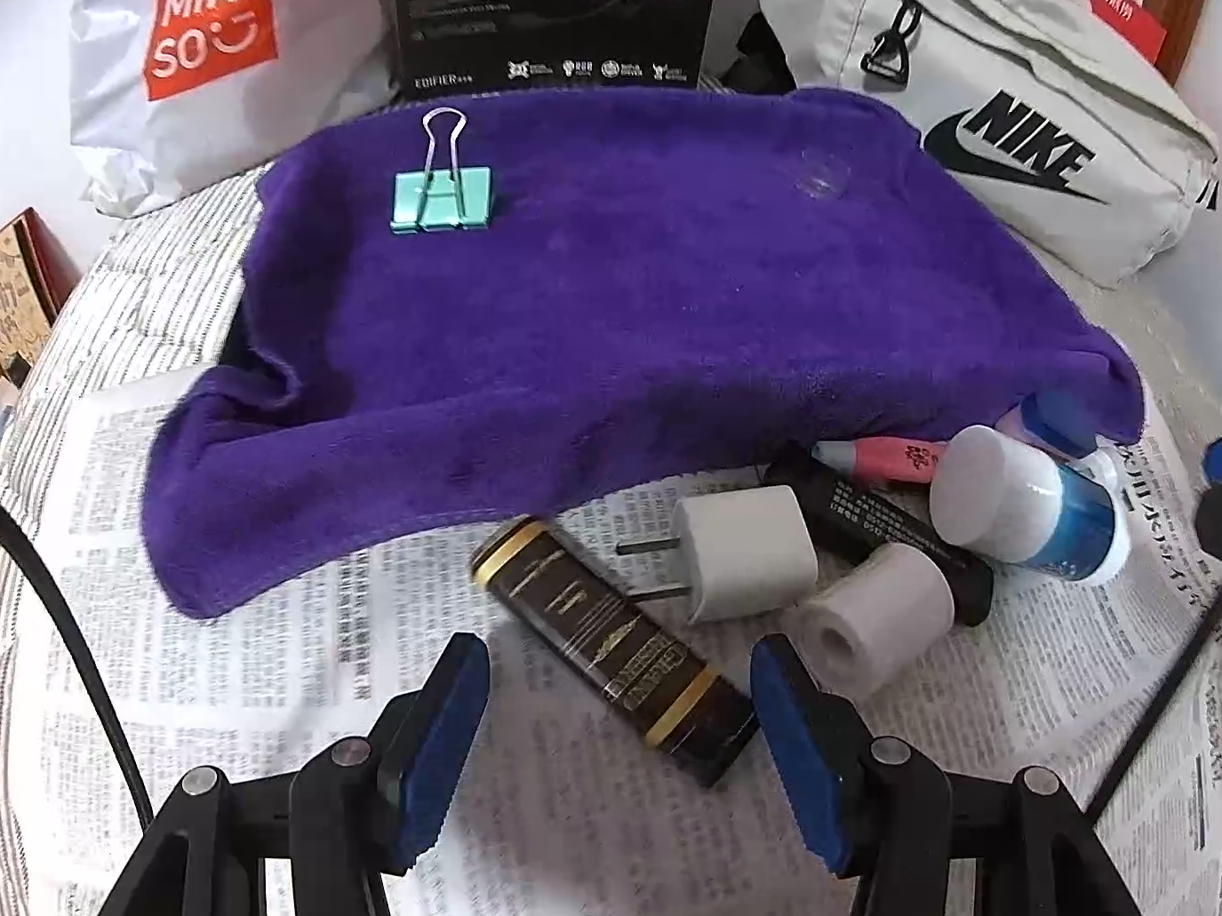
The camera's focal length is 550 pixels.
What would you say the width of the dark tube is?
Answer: 2.1 centimeters
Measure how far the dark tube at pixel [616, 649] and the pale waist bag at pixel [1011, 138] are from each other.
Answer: 37.8 centimeters
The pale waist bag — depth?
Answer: 21.9 centimeters
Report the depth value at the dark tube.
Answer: 12.1 centimeters
